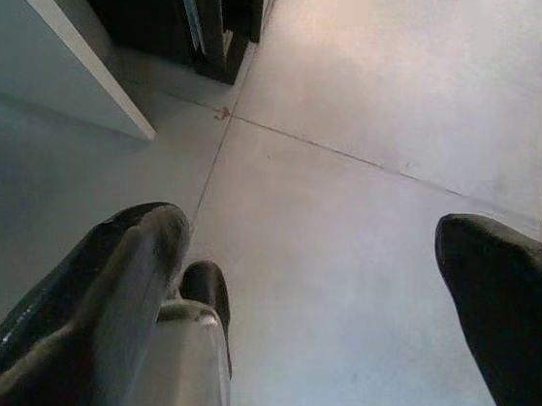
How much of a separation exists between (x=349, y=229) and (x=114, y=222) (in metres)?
0.586

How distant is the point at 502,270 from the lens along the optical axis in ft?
0.248

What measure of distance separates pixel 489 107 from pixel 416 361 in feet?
1.493

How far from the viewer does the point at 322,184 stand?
651mm

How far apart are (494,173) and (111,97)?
0.617m

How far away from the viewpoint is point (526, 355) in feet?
0.228

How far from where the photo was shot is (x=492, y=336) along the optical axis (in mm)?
80

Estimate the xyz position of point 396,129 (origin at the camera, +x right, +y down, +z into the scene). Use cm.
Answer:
(21.5, -12.7, 66.9)

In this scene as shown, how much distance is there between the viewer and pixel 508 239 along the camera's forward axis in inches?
3.03

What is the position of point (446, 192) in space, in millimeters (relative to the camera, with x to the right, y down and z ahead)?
(298, -18, 663)

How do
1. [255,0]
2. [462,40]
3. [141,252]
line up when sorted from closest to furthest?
1. [141,252]
2. [255,0]
3. [462,40]

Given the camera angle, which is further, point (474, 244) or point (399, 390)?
point (399, 390)

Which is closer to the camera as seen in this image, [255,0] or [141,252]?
[141,252]

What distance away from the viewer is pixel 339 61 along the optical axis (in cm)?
67.7

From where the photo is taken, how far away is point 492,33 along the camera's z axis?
70.1cm

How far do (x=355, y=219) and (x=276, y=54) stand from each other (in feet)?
1.026

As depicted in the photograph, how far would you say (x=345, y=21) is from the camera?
0.686m

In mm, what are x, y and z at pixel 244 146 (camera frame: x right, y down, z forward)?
(-43, -93, 650)

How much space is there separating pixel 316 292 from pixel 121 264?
1.926 feet

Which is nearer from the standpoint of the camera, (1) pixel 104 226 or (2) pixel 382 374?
(1) pixel 104 226

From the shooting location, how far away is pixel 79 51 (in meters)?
0.338

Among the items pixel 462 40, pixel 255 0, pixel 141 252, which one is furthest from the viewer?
pixel 462 40

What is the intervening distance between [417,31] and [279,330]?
571 mm
